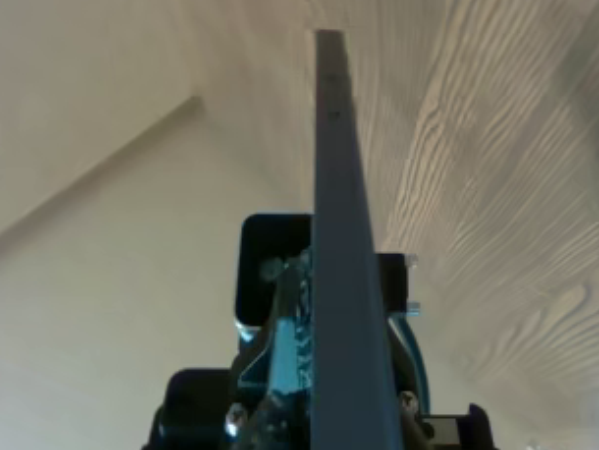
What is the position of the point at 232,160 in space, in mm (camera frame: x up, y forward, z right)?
(103, 1007, -102)

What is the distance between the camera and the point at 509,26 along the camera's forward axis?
0.309 meters

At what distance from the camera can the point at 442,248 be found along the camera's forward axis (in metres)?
0.593

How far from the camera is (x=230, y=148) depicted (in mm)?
1008

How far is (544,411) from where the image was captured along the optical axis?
689 millimetres

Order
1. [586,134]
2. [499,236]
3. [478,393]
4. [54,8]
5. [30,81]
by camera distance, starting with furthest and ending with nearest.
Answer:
[478,393] → [30,81] → [54,8] → [499,236] → [586,134]

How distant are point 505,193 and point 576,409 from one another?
0.298 metres

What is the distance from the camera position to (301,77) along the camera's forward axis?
0.578 metres

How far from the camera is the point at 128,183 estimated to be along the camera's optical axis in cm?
100.5

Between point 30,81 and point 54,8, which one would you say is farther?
point 30,81

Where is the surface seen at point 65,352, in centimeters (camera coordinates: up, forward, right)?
(-18.2, 94.9, -33.3)

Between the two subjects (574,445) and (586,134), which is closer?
(586,134)

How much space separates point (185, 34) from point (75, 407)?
53.9cm

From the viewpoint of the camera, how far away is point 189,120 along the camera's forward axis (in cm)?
100.3

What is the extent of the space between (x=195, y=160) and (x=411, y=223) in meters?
0.495

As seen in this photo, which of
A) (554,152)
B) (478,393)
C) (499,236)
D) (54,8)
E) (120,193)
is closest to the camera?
(554,152)

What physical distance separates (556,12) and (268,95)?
43.8 cm

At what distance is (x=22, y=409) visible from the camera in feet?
3.060

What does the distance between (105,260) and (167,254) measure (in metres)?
0.094

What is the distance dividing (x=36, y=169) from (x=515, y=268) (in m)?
0.617

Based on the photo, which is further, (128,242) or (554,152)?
(128,242)

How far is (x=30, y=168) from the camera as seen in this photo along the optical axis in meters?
0.824

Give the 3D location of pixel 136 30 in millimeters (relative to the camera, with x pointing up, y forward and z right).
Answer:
(231, 761, -192)
